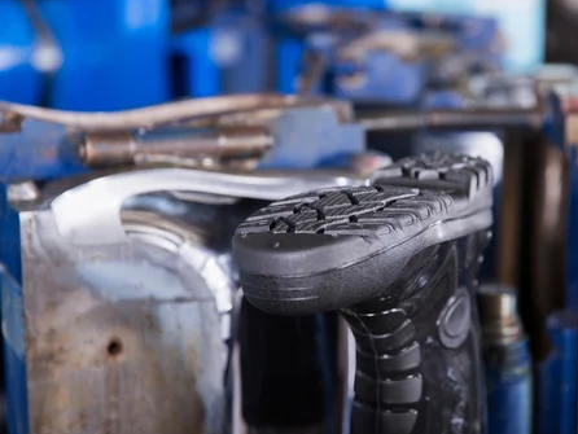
By my estimate, the treaded sole seen at 358,232 is 1.30 m from the camera.
Measured from the camera, the spot at pixel 429,167 is 1.48 m away.
A string stretched from the cylindrical metal part seen at 173,145 to the treaded sole seen at 358,232 would measure 0.38 m.
Seen from the camera, the cylindrical metal part seen at 173,145 lies at a depth of 1.61 m.
The distance from the camera to the spot at pixel 9,126 is 1.56 m.
The straight-line distance between the spot at pixel 9,126 and the spot at pixel 402,358 is 0.46 m.
